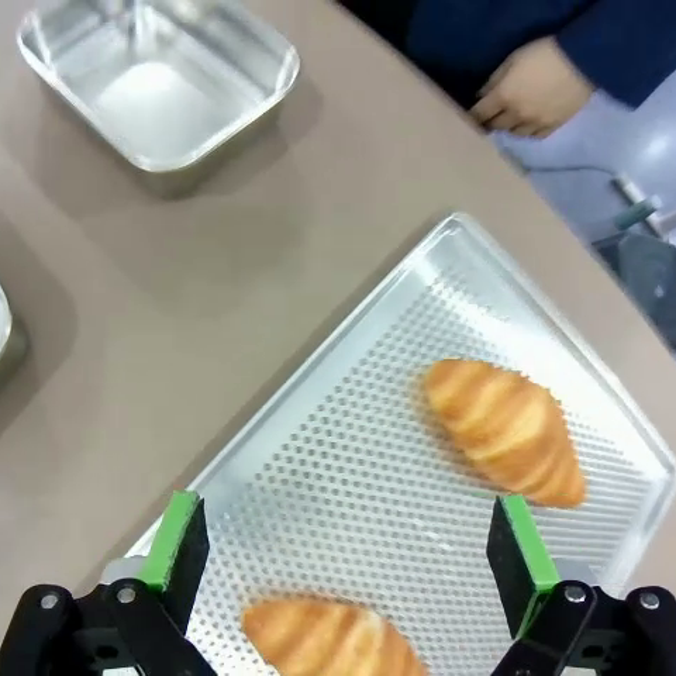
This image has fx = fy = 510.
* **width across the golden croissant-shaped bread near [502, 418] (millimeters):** 66
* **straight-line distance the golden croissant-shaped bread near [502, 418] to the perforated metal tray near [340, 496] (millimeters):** 111
